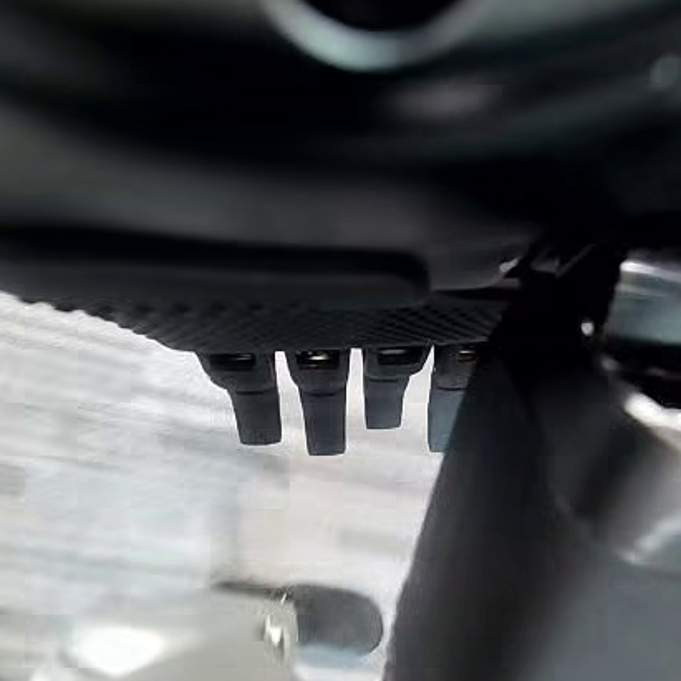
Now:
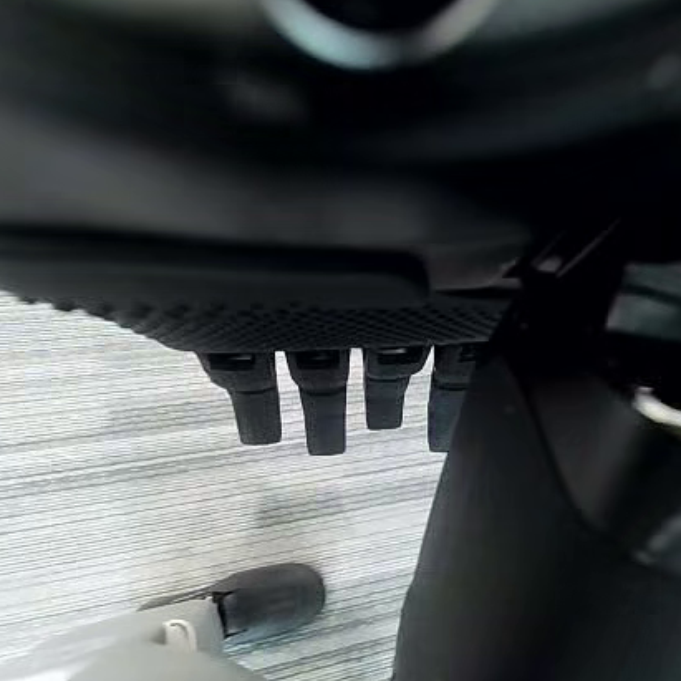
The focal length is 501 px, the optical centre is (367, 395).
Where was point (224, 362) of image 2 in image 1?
on the gripper
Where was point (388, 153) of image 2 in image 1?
on the gripper
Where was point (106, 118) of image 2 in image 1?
on the gripper
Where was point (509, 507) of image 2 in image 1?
on the gripper
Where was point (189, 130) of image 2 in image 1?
on the gripper
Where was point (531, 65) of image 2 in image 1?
on the gripper
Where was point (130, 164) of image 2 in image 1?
on the gripper
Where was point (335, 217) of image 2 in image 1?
on the gripper
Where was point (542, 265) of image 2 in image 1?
on the gripper
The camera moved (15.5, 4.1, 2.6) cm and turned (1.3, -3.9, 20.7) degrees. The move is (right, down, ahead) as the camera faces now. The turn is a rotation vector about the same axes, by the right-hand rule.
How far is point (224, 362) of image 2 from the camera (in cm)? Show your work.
In image 1: it moves with the camera, so can't triangulate
Depth ≈ 11.5 cm
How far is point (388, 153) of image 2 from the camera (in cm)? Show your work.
In image 1: it moves with the camera, so can't triangulate
Depth ≈ 4.9 cm
